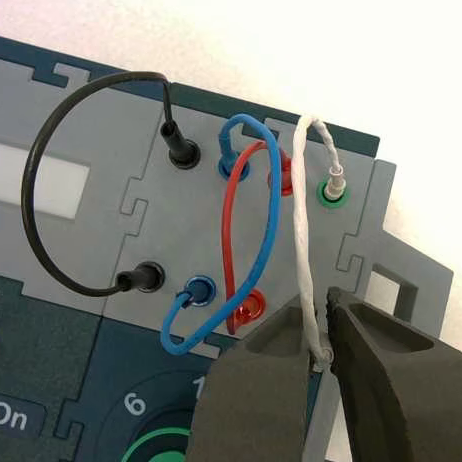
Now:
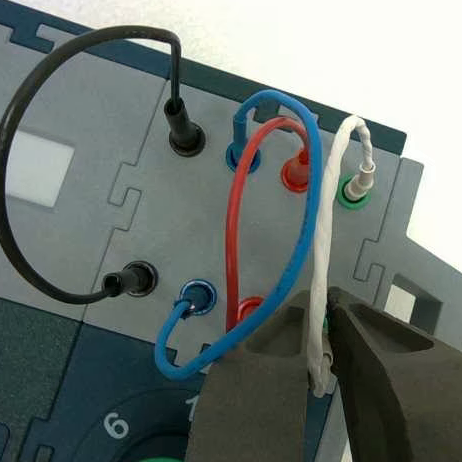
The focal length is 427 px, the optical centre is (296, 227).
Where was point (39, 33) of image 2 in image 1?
[56, 70]
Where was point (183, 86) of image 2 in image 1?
[177, 109]
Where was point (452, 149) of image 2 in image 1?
[438, 147]
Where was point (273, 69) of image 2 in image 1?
[267, 83]
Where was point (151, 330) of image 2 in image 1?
[159, 320]
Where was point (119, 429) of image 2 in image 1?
[137, 407]
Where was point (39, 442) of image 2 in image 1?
[71, 419]
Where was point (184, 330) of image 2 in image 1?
[187, 318]
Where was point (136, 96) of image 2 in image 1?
[139, 120]
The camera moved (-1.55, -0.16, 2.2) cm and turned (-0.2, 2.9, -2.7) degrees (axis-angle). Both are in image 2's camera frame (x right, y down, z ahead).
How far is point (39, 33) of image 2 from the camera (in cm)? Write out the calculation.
Same point in image 1: (56, 70)
Lens distortion: small
With the camera's turn undone = (56, 70) rotated by (0.2, -2.9, 2.7) degrees = (34, 52)
Disparity in y = 52 - 33 = 19 px
Pixels from centre = 52 - 227 = -175 px
Depth = (focal length * move down - pixels from centre * move ahead) / disparity = (427 * (-0.16) - (-175) * 2.2) / 19 = (-68.32 - (-385)) / 19 = 316.68 / 19 = 16.7 cm
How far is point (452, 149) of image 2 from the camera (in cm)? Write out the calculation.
Same point in image 1: (438, 147)
Lens distortion: small
With the camera's turn undone = (438, 147) rotated by (0.2, -2.9, 2.7) degrees = (418, 153)
Disparity in x = 418 - 452 = -34 px
Pixels from centre = 418 - 296 = 122 px
Depth = (focal length * move right - pixels from centre * move ahead) / disparity = (427 * (-1.55) - 122 * 2.2) / (-34) = (-661.85 - 268.4) / (-34) = -930.25 / (-34) = 27.4 cm
